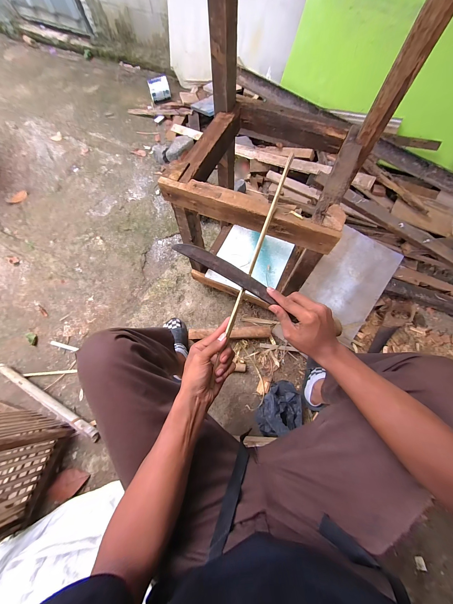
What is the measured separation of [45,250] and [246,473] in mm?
1363

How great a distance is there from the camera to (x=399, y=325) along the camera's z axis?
2.825 ft

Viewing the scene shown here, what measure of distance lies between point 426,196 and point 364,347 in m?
0.779

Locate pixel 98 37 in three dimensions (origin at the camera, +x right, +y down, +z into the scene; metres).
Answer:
(-1.057, -2.183, 1.759)

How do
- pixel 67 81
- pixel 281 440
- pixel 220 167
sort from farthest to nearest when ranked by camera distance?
1. pixel 67 81
2. pixel 220 167
3. pixel 281 440

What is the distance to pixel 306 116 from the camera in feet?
1.752

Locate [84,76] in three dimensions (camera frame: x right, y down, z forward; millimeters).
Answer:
(-1142, -1815, 1715)

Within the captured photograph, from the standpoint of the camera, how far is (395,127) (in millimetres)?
970

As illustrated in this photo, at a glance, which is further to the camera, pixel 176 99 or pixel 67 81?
pixel 67 81

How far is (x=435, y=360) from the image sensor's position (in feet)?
1.181

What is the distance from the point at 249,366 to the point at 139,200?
3.560ft

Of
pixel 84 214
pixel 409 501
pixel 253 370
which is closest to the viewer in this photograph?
pixel 409 501

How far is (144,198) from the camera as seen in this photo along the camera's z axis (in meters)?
1.220

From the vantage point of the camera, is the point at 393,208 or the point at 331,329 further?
the point at 393,208

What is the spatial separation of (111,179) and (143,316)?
0.926m

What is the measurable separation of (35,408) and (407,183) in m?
1.936

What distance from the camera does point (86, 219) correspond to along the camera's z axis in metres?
1.195

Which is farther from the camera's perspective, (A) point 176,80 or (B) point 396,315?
(A) point 176,80

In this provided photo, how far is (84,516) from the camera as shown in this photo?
0.695 meters

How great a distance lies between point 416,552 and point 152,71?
2997 millimetres

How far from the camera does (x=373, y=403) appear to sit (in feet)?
1.052

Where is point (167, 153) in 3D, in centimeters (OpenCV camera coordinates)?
(-33.8, -85.9, 123.0)

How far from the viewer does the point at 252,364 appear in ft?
2.828
